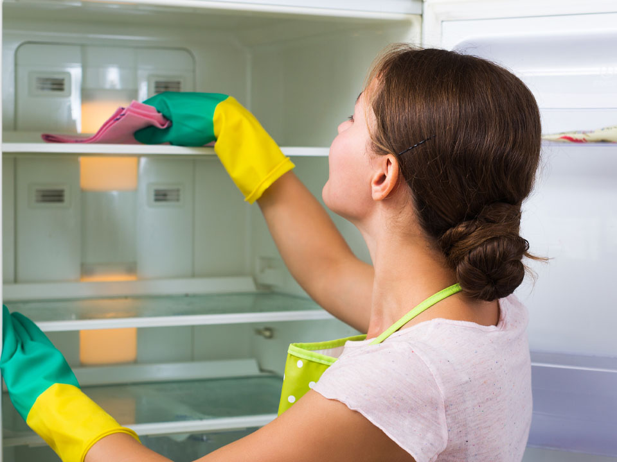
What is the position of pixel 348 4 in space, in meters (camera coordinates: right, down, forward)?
(0.07, -0.40, 1.18)

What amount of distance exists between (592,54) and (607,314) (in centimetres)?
47

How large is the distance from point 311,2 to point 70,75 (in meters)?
0.79

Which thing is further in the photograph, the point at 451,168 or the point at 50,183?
the point at 50,183

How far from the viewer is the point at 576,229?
3.98 ft

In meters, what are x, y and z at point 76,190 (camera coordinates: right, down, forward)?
(-0.58, -0.10, 1.72)

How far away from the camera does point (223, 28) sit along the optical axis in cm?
173

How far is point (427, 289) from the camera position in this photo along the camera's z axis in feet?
2.81

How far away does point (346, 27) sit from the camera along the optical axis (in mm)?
1374

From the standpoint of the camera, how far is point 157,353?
1821 mm

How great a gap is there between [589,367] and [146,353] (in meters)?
1.13

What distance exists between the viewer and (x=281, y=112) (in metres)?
1.74

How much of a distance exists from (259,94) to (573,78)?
0.86 metres

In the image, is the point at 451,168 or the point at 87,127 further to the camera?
the point at 87,127

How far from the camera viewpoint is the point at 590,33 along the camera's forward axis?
110cm

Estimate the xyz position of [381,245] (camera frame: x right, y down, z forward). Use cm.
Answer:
(10, 2, 90)

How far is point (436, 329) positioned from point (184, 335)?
3.86 ft

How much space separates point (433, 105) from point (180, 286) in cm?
114

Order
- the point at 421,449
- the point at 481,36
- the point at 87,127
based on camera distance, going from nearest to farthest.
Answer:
the point at 421,449
the point at 481,36
the point at 87,127

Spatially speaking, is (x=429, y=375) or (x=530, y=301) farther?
(x=530, y=301)

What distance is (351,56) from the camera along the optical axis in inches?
55.9

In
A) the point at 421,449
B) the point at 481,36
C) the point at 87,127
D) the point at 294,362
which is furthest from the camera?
the point at 87,127

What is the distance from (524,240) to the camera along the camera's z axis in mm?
833
